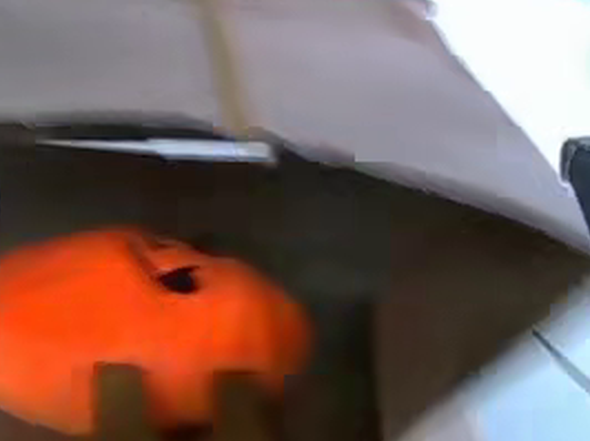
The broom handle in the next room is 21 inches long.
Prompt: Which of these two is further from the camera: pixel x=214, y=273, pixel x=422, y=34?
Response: pixel x=422, y=34

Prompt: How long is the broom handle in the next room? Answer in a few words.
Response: 21 inches long

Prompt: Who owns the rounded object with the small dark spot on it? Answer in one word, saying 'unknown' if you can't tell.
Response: Unknown

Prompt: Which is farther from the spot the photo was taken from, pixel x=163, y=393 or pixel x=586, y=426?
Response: pixel x=586, y=426

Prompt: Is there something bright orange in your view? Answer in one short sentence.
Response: Yes, there is a bright orange object in view.

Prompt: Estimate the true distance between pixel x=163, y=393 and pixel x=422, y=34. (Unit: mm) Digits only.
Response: 134

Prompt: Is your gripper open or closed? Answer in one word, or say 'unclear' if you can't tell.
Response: Unclear

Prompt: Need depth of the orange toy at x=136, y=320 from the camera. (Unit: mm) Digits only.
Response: 214

